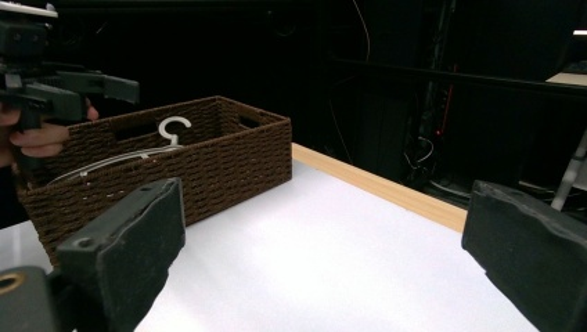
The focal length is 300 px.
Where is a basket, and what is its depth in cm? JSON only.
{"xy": [231, 162], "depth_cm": 47.0}
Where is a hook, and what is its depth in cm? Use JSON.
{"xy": [173, 119], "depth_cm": 63.0}
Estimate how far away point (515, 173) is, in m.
1.306
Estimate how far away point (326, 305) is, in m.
0.326
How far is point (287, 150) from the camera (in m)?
0.547
